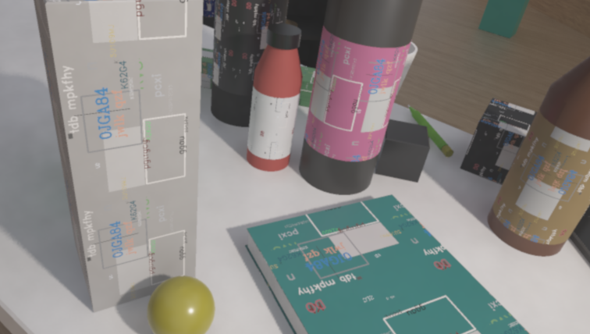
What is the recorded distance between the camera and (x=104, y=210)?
0.277 meters

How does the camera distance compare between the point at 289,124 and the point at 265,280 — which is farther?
the point at 289,124

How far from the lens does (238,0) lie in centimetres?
46.4

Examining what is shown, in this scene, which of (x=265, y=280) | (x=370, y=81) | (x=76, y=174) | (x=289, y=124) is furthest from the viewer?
(x=289, y=124)

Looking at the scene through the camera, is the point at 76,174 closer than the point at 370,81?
Yes

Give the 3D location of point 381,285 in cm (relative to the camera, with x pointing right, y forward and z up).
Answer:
(6.3, 35.0, -8.6)

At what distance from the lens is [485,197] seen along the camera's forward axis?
1.626ft

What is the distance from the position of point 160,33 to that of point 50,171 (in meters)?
0.263

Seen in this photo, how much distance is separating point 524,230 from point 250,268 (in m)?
0.241

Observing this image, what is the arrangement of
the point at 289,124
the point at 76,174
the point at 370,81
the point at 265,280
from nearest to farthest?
the point at 76,174 < the point at 265,280 < the point at 370,81 < the point at 289,124

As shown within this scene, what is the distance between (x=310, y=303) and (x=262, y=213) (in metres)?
0.118

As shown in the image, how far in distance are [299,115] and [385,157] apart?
0.141 m

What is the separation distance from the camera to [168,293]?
0.291 m

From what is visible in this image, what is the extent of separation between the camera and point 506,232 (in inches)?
17.12

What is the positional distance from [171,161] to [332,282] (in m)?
0.147

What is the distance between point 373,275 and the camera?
0.357 metres

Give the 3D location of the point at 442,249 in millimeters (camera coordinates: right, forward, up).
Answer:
(119, 391, -67)

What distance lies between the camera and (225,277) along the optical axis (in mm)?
360

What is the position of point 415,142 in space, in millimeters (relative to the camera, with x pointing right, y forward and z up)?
(120, 478, 25)

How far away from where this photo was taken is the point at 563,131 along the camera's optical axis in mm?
373

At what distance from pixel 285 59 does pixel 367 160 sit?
0.120 m

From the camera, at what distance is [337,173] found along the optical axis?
1.476 ft
